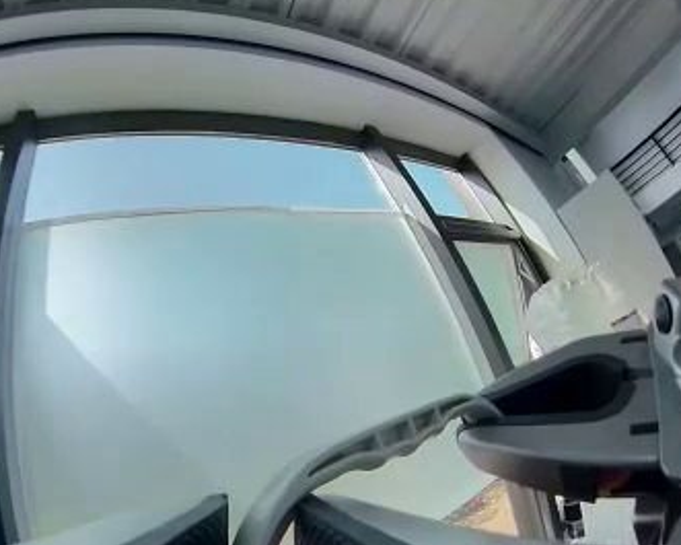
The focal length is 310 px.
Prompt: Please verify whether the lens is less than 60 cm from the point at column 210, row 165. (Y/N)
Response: N

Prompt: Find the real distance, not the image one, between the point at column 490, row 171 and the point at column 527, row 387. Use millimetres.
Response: I'd say 2346 mm.

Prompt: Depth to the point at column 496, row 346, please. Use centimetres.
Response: That's 121.2 cm.

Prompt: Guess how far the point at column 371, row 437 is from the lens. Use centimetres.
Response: That's 11.2 cm.

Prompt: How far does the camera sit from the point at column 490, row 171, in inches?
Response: 85.9 in.

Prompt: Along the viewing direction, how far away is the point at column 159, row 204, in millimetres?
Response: I'd estimate 966 mm.

